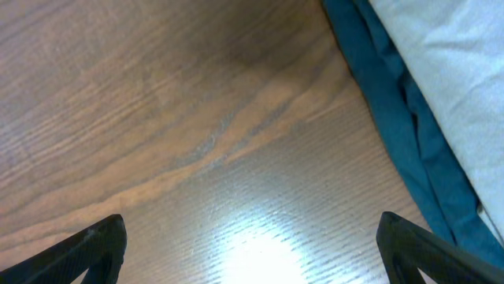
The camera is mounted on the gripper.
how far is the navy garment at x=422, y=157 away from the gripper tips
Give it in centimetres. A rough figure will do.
17 centimeters
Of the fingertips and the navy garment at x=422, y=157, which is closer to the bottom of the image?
the fingertips
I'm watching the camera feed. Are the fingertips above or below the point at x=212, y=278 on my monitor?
above
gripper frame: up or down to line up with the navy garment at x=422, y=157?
down
